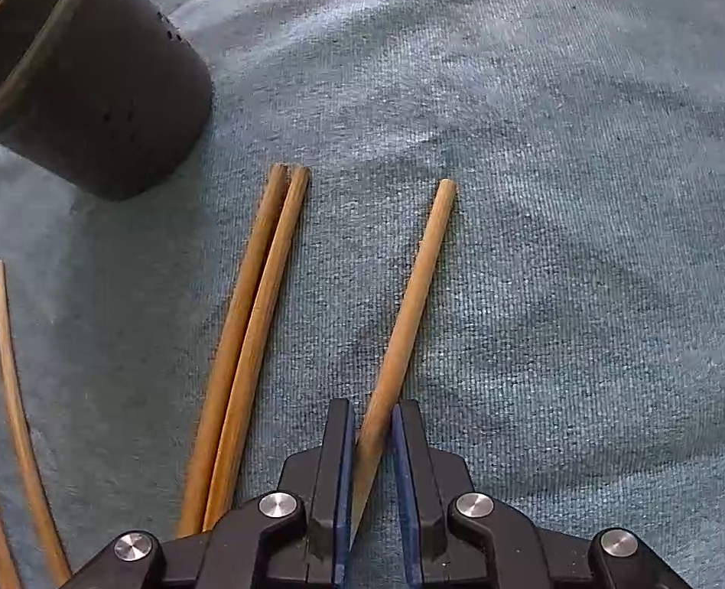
which nearer the spot at pixel [350, 458] or the spot at pixel [259, 255]: the spot at pixel [350, 458]
the spot at pixel [372, 336] depth from viewpoint: 13 centimetres
Euclidean the spot at pixel [410, 252]–the spot at pixel [259, 255]: 5 centimetres
the spot at pixel [272, 287] distance from the spot at pixel [140, 408]: 7 centimetres
the spot at pixel [134, 161] distance from lens: 15 centimetres
the spot at pixel [410, 252] z-depth: 14 centimetres
the spot at pixel [140, 408] range from camera: 15 centimetres
the spot at pixel [272, 287] z distance from camera: 14 centimetres
